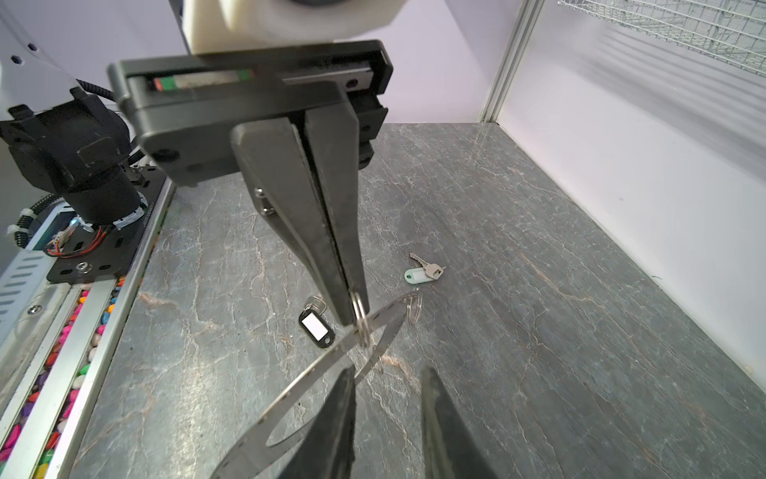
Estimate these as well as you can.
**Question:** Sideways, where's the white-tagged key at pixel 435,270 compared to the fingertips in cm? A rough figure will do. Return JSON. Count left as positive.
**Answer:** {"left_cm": -7}

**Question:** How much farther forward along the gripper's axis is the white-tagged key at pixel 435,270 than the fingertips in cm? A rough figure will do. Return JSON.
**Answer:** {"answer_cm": 25}

